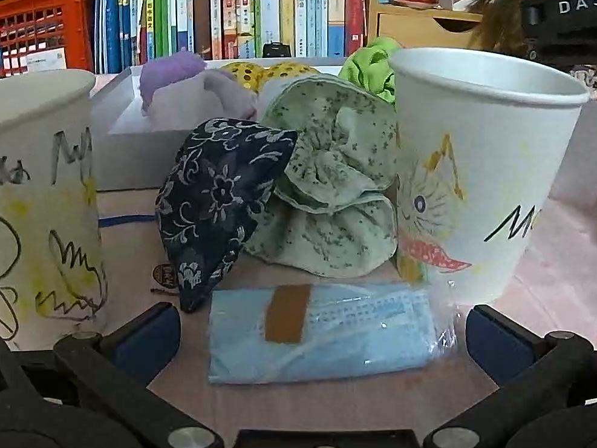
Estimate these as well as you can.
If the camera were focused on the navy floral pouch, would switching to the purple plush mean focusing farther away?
Yes

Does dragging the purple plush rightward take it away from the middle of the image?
No

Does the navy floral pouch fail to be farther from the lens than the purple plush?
Yes

